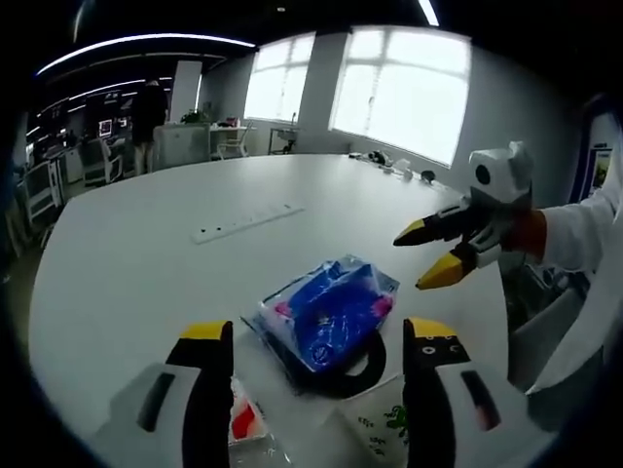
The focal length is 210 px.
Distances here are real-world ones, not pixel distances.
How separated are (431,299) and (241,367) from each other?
317mm

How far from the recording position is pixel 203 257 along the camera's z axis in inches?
11.97

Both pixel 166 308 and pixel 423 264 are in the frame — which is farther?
pixel 423 264

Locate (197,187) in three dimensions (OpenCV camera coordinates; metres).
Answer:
(-0.374, -0.138, 0.543)

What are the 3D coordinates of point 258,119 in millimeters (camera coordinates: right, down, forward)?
(-1199, -2254, 3542)

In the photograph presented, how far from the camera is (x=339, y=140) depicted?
2666 millimetres

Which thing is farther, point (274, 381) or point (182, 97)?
point (182, 97)

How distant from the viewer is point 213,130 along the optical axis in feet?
8.69

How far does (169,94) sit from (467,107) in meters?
6.10

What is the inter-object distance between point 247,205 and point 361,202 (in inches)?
14.49

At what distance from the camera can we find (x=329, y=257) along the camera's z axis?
1.222ft

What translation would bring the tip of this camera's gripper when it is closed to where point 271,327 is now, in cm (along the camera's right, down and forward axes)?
(-4.4, 4.2, 5.9)

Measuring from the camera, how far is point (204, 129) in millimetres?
1189

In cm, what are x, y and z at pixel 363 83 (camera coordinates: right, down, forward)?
(60.5, -199.7, 218.3)

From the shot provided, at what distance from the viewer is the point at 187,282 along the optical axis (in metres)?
0.25

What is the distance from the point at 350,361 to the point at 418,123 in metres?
2.54

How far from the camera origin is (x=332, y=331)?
192 mm

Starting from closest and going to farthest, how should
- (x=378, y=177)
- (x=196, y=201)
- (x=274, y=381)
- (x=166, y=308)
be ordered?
(x=274, y=381) → (x=166, y=308) → (x=196, y=201) → (x=378, y=177)

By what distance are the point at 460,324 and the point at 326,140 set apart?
2934mm

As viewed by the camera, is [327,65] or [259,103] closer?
[327,65]

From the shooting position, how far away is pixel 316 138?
2.87 metres

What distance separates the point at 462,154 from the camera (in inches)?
67.79

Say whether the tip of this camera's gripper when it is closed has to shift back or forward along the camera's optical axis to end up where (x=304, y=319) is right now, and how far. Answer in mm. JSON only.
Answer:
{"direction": "forward", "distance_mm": 59}

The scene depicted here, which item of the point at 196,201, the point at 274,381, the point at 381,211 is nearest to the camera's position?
the point at 274,381

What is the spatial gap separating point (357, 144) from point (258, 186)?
2264 mm

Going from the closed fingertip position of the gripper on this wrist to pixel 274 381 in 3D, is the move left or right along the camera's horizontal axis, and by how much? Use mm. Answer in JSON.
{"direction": "left", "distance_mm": 43}

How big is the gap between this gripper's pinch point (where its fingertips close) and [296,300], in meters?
0.08
